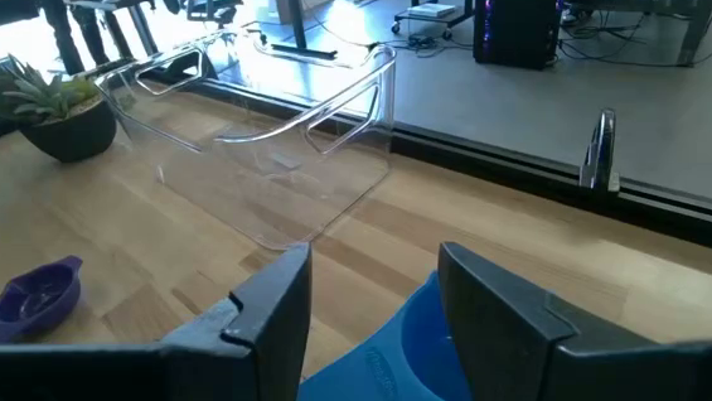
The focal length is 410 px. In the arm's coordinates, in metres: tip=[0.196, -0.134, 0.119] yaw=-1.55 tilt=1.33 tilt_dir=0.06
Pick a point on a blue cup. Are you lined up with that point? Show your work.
Blue cup: pixel (436, 352)
Spot straight below the gripper: below the picture
Gap right in the picture ~ 0.023 m
Gap up in the picture ~ 0.054 m
Picture right, in the arm's axes = (cos(yaw), sin(yaw)) = (cos(-1.55), sin(-1.55)) = (0.021, -1.000)
Picture up, in the arm's axes = (-sin(yaw), cos(yaw)) = (1.000, 0.021)
Move = gap right * picture right + gap up * picture up = 0.023 * (0.021, -1.000) + 0.054 * (1.000, 0.021) = (0.054, -0.022) m
Target = tip + move = (0.196, -0.134) + (0.054, -0.022) = (0.250, -0.156) m
Distance to move = sqrt(0.054**2 + (-0.022)**2) = 0.058 m
Lined up (within 0.02 m)? 0.058 >= 0.02, so no
